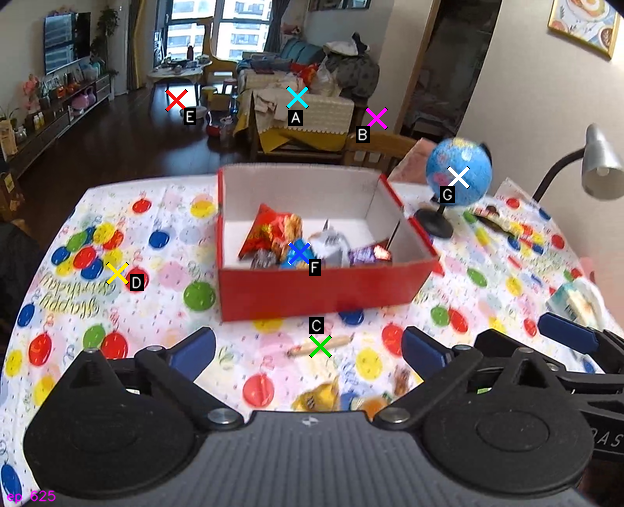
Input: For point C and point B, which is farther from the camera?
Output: Out of point C and point B, the one further from the camera is point B.
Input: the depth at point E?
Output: Point E lies at roughly 306.9 centimeters from the camera.
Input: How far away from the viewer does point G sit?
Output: The scene depth at point G is 46.4 centimeters.
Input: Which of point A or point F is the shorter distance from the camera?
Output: Depth-wise, of point A and point F, the nearer is point F.
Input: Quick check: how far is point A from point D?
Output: Between point A and point D, the distance is 178.0 centimeters.
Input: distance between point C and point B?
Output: The real-world distance between point C and point B is approximately 215.8 centimeters.
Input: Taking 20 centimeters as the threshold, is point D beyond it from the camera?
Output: yes
